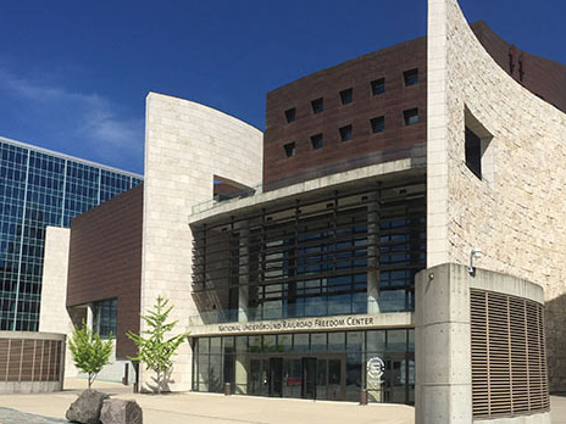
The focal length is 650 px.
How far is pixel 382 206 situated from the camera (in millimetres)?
37161

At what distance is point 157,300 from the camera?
4479 cm

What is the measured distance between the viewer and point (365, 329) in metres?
34.0

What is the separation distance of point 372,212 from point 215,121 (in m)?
18.6

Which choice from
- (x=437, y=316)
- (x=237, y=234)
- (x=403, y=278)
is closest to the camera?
(x=437, y=316)

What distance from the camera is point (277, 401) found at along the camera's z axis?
35366mm

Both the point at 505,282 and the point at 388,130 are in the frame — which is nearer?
the point at 505,282

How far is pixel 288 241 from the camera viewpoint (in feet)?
148

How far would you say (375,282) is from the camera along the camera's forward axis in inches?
1388

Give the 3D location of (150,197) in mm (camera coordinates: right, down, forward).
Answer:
(-9475, -1003, 46757)

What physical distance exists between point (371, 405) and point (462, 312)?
58.0 ft

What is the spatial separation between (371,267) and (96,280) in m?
33.3

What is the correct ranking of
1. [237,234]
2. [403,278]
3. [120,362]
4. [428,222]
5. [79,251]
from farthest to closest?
1. [79,251]
2. [120,362]
3. [237,234]
4. [403,278]
5. [428,222]

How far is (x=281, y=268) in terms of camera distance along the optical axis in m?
39.3

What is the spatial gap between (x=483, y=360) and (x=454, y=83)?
19646 millimetres

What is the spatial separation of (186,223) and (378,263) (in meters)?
17.7

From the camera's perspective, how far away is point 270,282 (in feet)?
135

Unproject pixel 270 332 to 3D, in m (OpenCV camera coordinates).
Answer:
(-0.77, 7.25, 39.07)

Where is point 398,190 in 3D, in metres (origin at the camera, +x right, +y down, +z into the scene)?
(6.49, -1.20, 36.33)

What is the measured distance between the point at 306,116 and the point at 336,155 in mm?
4454

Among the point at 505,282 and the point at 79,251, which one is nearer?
the point at 505,282

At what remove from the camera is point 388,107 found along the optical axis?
41348 millimetres

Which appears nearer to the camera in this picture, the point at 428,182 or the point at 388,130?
the point at 428,182
